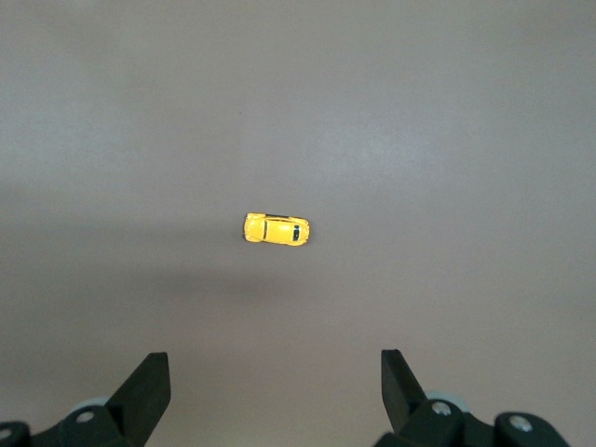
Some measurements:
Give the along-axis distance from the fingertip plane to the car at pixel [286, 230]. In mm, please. Approx. 403 millimetres.
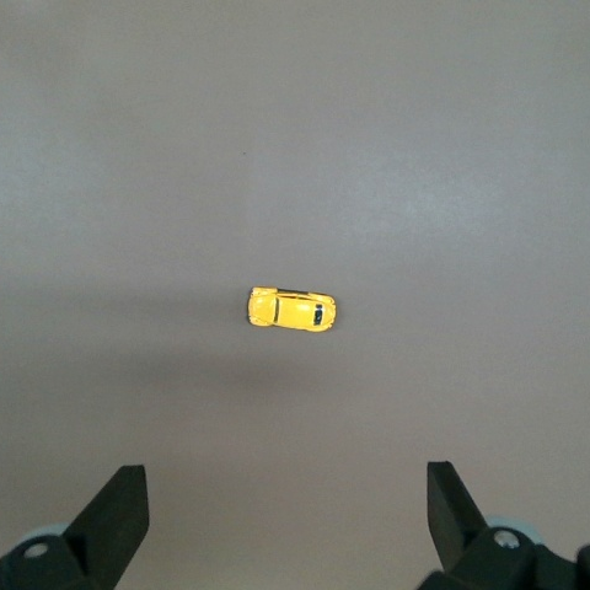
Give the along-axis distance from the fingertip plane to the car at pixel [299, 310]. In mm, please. Approx. 393 millimetres.
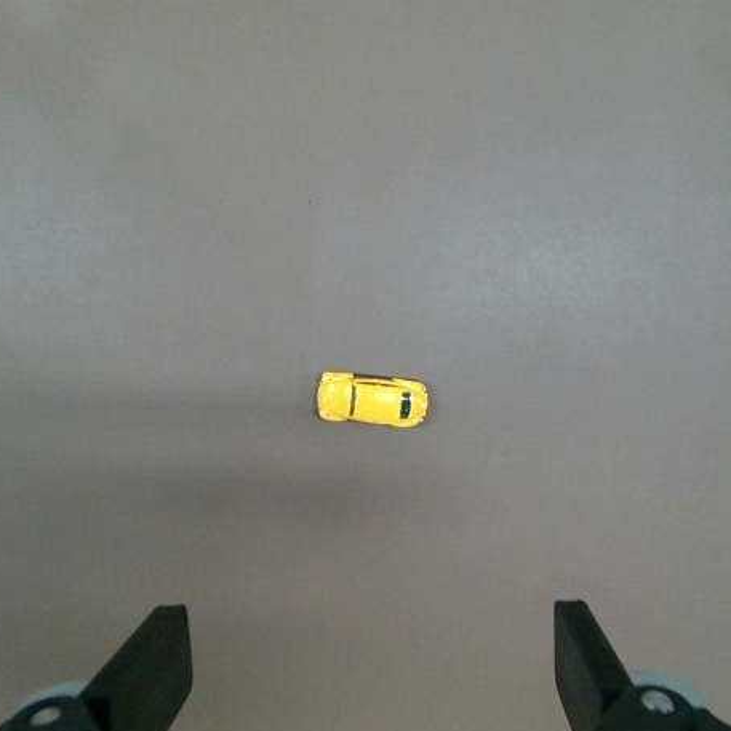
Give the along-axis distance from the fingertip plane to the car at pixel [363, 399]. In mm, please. Approx. 407 millimetres.
